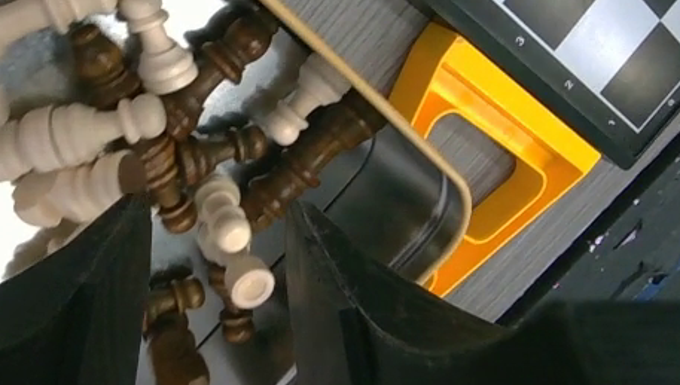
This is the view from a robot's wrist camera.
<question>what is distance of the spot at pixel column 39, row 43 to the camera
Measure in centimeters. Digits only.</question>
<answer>15.7</answer>
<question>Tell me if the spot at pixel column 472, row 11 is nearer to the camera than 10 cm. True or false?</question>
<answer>false</answer>
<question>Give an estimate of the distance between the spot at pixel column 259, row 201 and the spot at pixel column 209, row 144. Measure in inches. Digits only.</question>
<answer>1.0</answer>
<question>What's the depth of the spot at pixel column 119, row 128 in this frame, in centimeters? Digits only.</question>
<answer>15.8</answer>
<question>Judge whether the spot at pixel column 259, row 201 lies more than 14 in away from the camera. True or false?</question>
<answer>false</answer>
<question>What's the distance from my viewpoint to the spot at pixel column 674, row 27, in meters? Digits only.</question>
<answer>0.248</answer>
